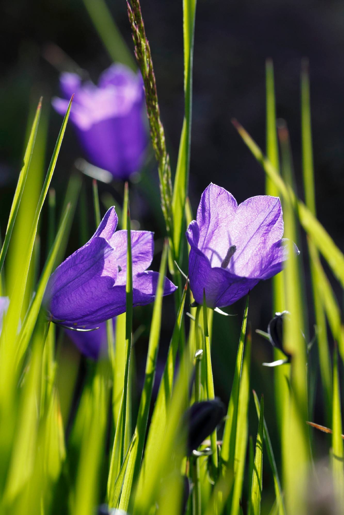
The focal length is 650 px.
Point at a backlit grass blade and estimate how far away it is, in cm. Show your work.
Position in the image: (276, 193)
Endpoints: (268, 59), (281, 425)
Apparent size = √((281 - 268)² + (425 - 59)²) = 366 px
Actual size ≈ 10.5 cm
Distance from the camera = focal length · actual size / apparent size = 650 · 10.5 / 366 = 18.6 cm
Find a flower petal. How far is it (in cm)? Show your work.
Position in the image: (255, 234)
Endpoints: (243, 275), (266, 195)
Apparent size = √((266 - 243)² + (275 - 195)²) = 83 px
Actual size ≈ 1.9 cm
Distance from the camera = focal length · actual size / apparent size = 650 · 1.9 / 83 = 14.9 cm
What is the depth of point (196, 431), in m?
0.12
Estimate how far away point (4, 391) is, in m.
0.10
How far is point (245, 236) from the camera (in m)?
0.15
